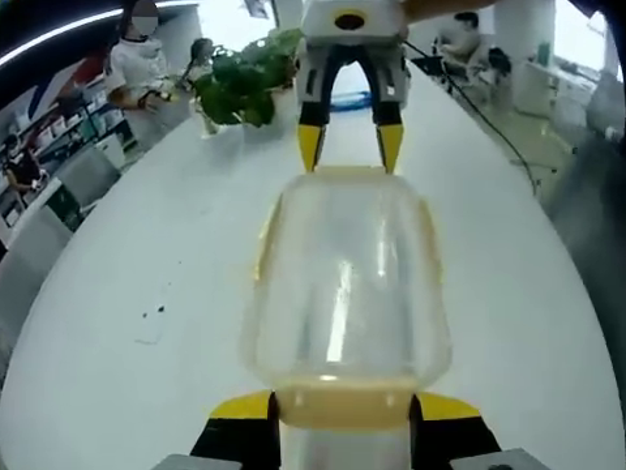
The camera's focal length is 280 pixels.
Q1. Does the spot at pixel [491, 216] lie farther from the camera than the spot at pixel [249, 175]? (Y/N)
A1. N

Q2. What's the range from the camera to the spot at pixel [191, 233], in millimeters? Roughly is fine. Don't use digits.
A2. Four hundred fifty-three millimetres

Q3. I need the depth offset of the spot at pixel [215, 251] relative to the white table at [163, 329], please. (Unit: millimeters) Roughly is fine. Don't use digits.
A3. Ninety millimetres

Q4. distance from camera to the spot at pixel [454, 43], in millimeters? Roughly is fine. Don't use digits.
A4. Two thousand two hundred fifty-three millimetres

